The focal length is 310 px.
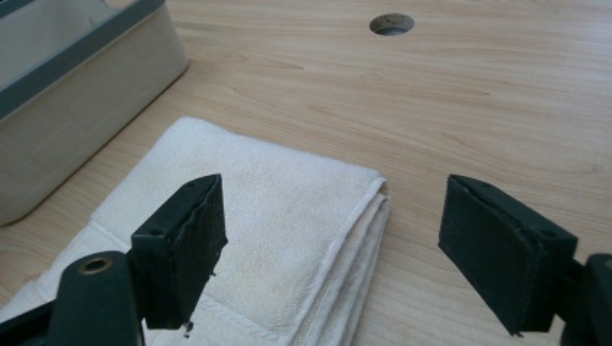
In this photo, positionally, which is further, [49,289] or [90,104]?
[90,104]

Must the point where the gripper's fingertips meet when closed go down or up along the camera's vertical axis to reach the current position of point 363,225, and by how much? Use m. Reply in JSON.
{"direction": "down", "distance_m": 0.021}

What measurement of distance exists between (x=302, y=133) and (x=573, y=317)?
8.76 inches

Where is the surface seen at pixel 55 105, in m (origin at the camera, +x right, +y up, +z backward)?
(-0.199, 0.053, -0.248)

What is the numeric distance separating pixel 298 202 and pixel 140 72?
23.6 centimetres

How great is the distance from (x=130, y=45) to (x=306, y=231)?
252 millimetres

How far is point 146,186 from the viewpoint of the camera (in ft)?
0.65

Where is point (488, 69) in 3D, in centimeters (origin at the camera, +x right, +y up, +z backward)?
(16.5, 9.3, -28.1)

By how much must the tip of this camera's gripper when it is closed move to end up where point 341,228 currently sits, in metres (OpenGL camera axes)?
(0.009, -0.022, -0.047)

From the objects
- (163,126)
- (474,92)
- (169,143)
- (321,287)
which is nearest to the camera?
(321,287)

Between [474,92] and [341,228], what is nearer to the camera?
[341,228]

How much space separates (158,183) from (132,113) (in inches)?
6.18

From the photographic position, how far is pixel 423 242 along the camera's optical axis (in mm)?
192

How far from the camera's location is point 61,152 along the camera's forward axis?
0.863 ft

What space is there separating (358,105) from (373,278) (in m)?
0.15

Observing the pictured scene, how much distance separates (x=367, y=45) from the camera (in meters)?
0.34

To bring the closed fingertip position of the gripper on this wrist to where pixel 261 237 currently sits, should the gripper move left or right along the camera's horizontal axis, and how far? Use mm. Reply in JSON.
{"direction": "left", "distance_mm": 31}

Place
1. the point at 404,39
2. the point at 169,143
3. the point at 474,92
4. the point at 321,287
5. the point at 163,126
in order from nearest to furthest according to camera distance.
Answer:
the point at 321,287 → the point at 169,143 → the point at 474,92 → the point at 163,126 → the point at 404,39

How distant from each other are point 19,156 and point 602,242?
39.4 cm

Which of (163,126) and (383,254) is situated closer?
(383,254)

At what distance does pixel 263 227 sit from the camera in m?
0.17

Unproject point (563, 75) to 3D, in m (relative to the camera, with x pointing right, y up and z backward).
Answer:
(0.217, 0.081, -0.261)

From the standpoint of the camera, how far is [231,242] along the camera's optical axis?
0.539 feet

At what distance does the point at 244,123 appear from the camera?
287 millimetres

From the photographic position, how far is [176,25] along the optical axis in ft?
1.46

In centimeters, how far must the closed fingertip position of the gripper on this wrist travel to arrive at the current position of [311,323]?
6.8

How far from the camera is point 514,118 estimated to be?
0.790ft
